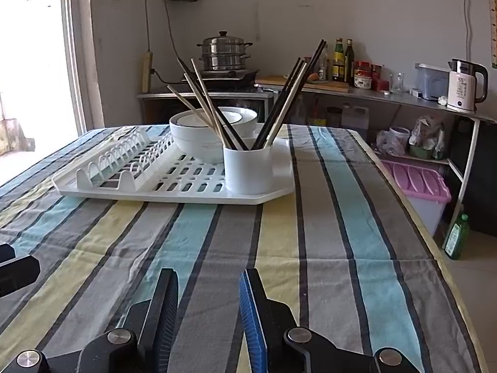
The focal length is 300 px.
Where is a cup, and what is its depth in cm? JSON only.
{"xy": [247, 168], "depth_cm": 38.3}
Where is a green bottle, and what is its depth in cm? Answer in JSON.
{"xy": [460, 228], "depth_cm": 109.2}
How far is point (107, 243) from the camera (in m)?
0.337
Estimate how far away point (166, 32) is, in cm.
163.1
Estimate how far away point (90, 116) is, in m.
1.400
